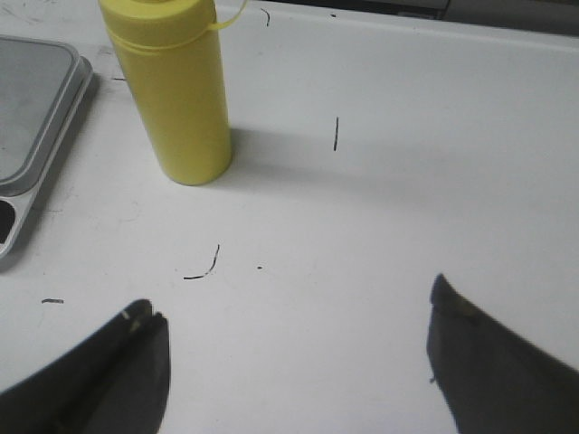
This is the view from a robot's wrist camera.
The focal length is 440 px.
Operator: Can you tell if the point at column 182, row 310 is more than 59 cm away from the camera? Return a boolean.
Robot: False
